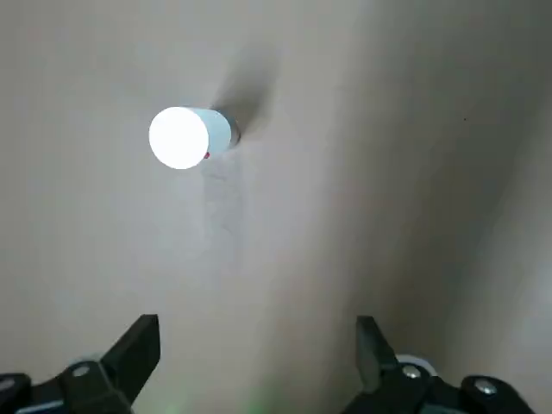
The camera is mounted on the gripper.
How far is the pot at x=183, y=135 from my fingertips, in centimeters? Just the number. 22.4
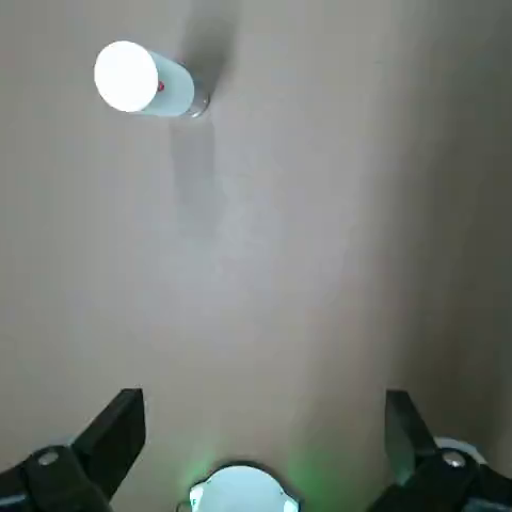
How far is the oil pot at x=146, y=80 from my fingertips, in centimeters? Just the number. 32.6
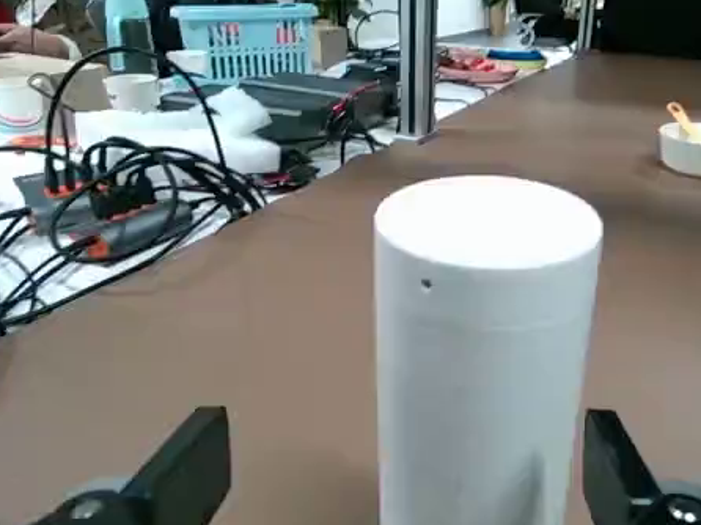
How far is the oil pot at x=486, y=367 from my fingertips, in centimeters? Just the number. 2.7
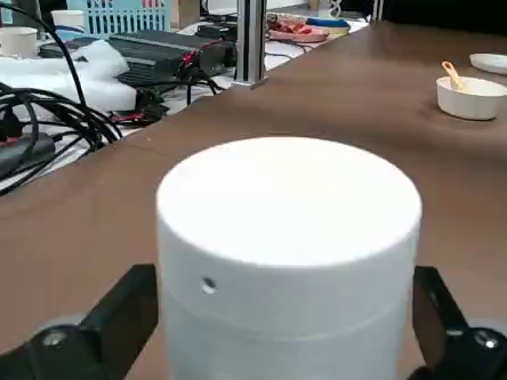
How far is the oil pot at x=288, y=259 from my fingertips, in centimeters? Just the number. 8.2
